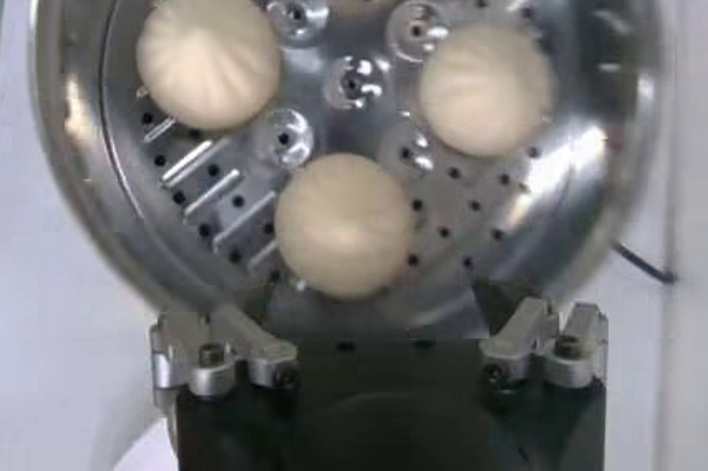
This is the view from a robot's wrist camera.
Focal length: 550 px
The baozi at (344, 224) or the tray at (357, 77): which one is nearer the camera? the baozi
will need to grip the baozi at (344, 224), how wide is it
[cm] 6.7 cm
